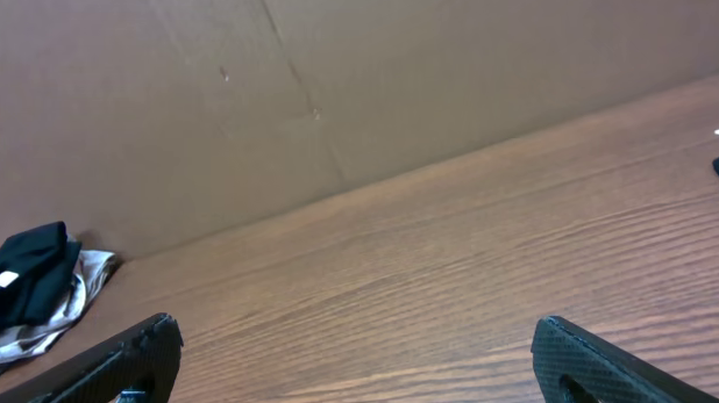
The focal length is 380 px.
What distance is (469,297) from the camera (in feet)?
1.13

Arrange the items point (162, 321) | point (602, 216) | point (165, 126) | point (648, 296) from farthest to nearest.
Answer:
1. point (165, 126)
2. point (602, 216)
3. point (648, 296)
4. point (162, 321)

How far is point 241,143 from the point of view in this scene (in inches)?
24.39

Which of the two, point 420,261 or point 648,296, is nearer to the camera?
point 648,296

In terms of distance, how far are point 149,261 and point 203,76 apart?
0.37 m

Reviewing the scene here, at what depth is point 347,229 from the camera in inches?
21.23

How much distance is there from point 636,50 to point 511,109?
0.615 ft

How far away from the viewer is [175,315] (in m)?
0.50

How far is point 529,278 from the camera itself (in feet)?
1.11

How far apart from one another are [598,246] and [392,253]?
0.21 m

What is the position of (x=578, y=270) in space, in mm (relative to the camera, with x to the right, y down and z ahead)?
(189, 59, 325)

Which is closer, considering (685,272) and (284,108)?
(685,272)

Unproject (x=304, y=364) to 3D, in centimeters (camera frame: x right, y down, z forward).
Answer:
(-5.1, 14.9, 34.6)

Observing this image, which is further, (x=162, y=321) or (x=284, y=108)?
(x=284, y=108)

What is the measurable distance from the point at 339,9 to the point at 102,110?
0.41 m

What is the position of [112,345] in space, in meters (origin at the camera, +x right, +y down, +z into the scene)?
(-0.048, 0.028, 0.072)

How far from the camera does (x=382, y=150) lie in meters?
0.62

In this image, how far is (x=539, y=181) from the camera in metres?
0.47

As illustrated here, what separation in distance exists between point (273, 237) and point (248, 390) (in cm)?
28.7

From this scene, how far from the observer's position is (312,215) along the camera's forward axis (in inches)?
24.51

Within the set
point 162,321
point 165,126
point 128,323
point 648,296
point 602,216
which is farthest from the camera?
point 165,126

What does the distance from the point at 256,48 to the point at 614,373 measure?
57.9 centimetres

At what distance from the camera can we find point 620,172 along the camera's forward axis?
42.2cm
